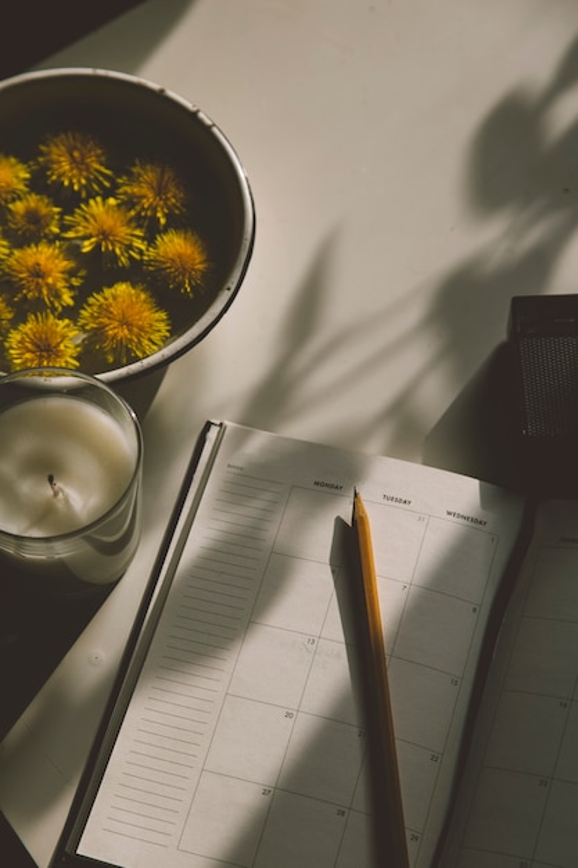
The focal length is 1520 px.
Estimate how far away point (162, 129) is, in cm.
67.8
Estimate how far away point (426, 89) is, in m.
0.720
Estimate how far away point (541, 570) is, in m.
0.636
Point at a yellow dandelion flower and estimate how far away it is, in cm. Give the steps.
Position in the image: (124, 322)
Edges: (82, 308), (167, 337)
Apparent span = sqrt((167 - 82)^2 + (337 - 308)^2) = 90 px
Actual span ≈ 3.8 cm
Depth = focal length * actual span / apparent span = 1520 * 3.8 / 90 = 64.2 cm
